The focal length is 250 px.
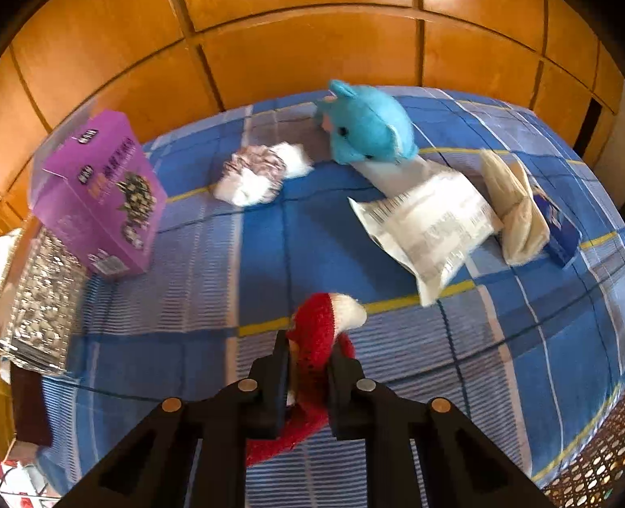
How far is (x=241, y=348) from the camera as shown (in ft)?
0.476

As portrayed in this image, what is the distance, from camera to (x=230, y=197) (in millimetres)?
181

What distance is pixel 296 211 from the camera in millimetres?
208

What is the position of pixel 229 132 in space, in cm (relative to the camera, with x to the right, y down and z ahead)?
(-11.7, -17.6, 31.2)

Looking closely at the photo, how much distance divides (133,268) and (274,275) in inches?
5.13

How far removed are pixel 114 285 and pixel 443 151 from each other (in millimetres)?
378

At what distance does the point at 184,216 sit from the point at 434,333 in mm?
239

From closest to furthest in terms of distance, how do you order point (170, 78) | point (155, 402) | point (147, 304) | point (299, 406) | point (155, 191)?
point (299, 406)
point (155, 402)
point (147, 304)
point (155, 191)
point (170, 78)

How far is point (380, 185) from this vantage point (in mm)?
210

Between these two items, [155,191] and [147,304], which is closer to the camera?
[147,304]

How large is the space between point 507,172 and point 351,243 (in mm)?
159

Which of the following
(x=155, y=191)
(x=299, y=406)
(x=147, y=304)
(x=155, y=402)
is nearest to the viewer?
(x=299, y=406)

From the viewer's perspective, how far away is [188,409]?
6.1 cm

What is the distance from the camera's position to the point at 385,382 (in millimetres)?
124

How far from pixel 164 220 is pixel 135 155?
78 mm

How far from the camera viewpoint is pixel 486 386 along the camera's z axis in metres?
0.110

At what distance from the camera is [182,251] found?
0.650ft

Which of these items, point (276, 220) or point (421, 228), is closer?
point (421, 228)

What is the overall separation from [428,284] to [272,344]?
106mm

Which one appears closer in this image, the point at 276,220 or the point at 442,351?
the point at 442,351

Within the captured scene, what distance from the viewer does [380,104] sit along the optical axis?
159 millimetres

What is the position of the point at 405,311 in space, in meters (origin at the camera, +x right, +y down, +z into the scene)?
(0.060, 0.036, 0.148)

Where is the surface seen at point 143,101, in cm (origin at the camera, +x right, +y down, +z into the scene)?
(-30.8, -29.2, 31.5)
